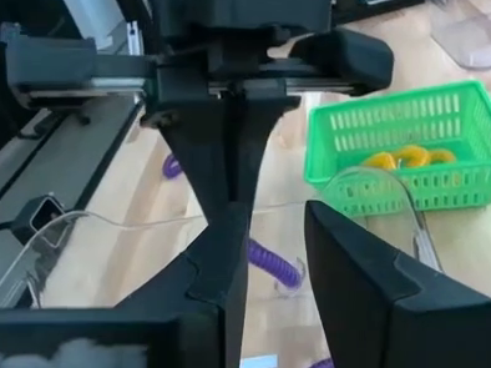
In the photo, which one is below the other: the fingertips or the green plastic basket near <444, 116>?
the fingertips

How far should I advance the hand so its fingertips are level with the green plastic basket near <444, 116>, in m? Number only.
0.269

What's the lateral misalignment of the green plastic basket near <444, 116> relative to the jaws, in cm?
17.4 to the right

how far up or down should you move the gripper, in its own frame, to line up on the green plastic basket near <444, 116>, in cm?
4.5 down

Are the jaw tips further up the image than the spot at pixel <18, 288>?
yes

